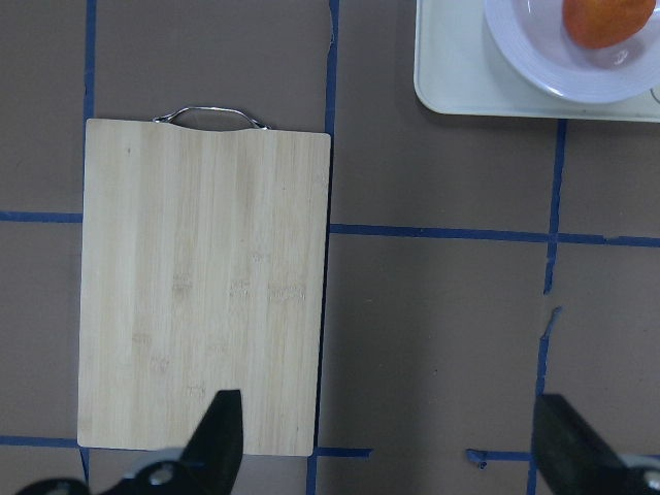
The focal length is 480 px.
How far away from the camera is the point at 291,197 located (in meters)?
0.479

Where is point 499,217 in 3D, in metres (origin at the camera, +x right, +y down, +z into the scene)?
(0.174, -0.034, 0.497)

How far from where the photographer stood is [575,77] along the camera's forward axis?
488 mm

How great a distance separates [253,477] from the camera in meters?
0.508

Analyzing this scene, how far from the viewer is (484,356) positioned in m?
0.506

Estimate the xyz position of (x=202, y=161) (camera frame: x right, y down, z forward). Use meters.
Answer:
(-0.129, -0.087, 0.474)

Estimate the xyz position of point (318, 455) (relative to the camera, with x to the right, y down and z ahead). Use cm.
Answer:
(-1.5, 21.9, 50.9)

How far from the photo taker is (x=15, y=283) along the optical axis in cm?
48.8

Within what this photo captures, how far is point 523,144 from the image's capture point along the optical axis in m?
0.495

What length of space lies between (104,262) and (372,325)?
27.9 cm

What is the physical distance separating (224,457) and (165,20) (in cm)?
46.9

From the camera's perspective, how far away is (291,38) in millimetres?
481

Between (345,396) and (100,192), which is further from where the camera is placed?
(345,396)

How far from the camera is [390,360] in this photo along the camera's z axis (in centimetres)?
50.4

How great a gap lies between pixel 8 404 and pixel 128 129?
0.313 metres

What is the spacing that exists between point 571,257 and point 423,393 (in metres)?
0.212

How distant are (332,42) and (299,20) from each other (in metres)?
0.040

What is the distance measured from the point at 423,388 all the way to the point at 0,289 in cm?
44.9

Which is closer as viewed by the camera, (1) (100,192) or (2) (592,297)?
(1) (100,192)

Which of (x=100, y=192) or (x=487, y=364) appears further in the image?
(x=487, y=364)

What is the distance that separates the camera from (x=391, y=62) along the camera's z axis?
485 mm
